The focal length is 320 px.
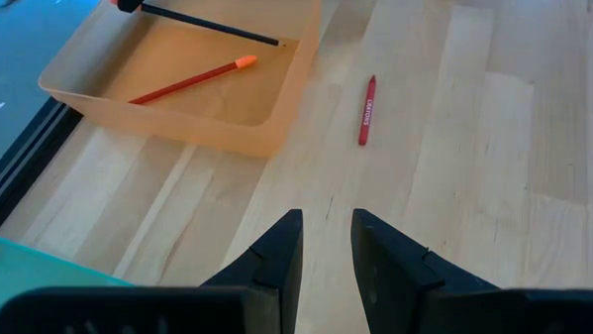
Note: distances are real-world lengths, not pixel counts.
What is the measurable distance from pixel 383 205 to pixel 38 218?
13.65 inches

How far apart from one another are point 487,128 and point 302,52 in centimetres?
19.9

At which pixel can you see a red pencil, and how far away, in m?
(192, 80), 0.383 m

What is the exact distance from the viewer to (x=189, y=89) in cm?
38.4

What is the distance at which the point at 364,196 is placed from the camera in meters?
0.297

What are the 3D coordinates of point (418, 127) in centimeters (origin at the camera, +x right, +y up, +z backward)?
(12.3, 4.0, -32.4)

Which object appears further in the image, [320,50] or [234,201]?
[320,50]

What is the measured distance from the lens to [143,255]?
296 millimetres

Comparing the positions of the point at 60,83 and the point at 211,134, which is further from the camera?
the point at 60,83

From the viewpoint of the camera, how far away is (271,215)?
0.982 feet

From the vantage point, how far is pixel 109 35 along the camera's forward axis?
0.398 m

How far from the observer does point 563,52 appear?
1.132 feet

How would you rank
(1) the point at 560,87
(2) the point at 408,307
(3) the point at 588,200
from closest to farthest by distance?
(2) the point at 408,307 < (3) the point at 588,200 < (1) the point at 560,87

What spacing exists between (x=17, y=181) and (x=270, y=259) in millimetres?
398

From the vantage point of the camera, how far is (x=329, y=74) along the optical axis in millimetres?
370

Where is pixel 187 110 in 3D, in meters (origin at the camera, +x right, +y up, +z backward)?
(-0.125, 0.065, -0.370)

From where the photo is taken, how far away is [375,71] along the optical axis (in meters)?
0.363

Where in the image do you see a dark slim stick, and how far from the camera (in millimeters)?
(211, 26), 417 millimeters

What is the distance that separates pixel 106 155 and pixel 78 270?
0.124 metres
